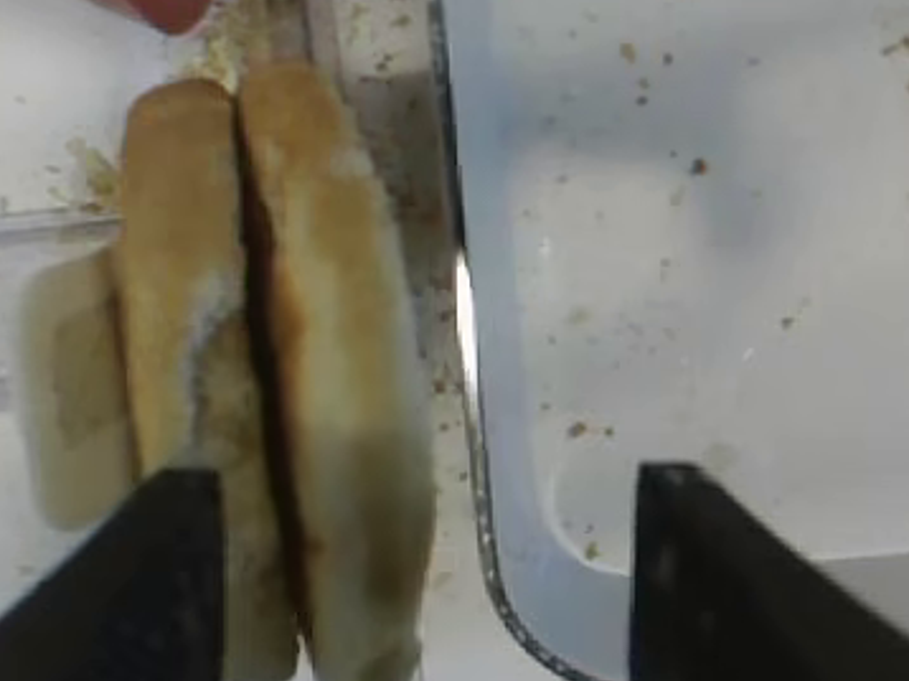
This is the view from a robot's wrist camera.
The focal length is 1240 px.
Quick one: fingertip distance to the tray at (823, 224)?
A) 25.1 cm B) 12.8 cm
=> B)
